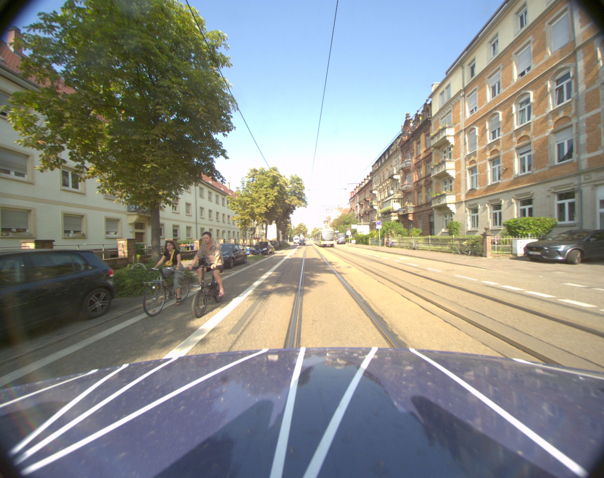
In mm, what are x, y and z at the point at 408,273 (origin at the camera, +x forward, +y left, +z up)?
(9307, -4601, -1414)

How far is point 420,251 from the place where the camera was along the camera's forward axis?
19.2 metres

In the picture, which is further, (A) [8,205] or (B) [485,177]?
(B) [485,177]

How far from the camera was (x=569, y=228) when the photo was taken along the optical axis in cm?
1360

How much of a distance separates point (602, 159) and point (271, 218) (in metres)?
26.3

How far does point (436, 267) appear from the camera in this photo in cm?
1095

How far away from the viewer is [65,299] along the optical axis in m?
3.87

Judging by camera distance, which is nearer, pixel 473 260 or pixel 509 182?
pixel 473 260

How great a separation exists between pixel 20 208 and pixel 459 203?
34306mm

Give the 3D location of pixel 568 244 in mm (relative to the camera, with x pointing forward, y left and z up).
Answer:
(9824, -12312, -127)

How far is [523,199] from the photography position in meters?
16.5

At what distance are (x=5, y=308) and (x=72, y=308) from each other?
91 cm

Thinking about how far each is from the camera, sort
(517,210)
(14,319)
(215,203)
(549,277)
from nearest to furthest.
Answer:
(14,319), (549,277), (517,210), (215,203)

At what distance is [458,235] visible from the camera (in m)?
22.6

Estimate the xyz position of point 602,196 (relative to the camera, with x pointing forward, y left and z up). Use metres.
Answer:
(12.10, -17.06, 2.54)

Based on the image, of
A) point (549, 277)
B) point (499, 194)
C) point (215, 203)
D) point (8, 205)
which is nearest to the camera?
point (549, 277)

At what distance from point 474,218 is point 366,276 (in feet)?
67.0

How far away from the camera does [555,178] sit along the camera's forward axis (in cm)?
1416

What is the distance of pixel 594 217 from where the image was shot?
12.4m

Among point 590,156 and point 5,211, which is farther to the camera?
point 590,156

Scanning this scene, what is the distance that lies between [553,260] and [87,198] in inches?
1072

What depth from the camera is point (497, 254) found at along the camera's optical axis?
41.6 feet

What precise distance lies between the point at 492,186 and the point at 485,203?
5.31 feet
